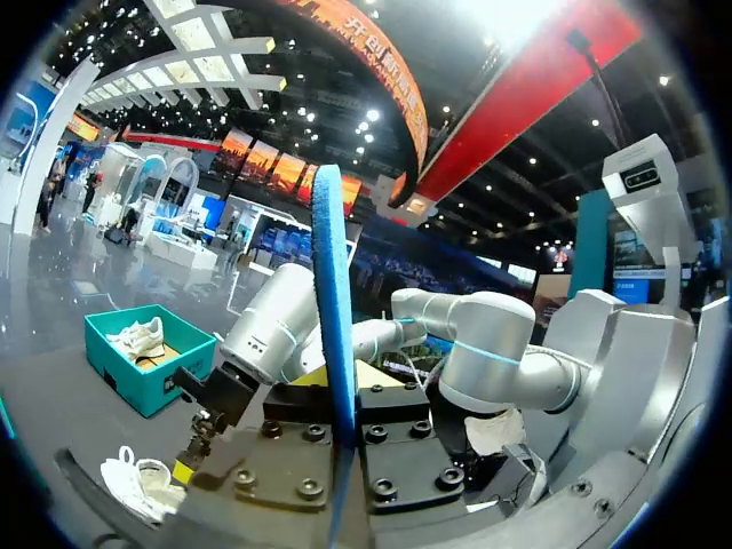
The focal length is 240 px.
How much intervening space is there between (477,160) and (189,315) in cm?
607.9

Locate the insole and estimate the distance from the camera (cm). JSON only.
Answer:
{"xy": [332, 286], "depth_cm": 6.9}

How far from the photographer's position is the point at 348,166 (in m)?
6.979

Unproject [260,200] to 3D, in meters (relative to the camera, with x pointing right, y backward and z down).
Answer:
(-2.914, -6.613, -2.179)

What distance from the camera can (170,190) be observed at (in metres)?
4.384

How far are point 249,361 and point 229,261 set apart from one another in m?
6.794

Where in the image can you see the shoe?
[137,487]

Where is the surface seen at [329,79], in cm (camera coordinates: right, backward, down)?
(-60.2, -399.5, -421.8)

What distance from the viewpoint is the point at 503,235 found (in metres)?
6.980

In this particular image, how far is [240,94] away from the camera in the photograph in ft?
14.862

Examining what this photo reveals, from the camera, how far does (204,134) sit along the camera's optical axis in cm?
595.1

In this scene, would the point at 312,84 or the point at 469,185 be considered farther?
the point at 469,185

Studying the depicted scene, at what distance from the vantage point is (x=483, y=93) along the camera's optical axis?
9.629 feet

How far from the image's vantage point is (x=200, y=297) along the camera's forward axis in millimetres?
3331

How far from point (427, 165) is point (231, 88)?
5590 millimetres

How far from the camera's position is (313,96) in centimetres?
461.7

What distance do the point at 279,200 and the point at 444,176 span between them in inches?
184.38

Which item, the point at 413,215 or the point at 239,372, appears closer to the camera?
the point at 239,372

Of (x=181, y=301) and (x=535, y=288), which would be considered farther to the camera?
(x=535, y=288)
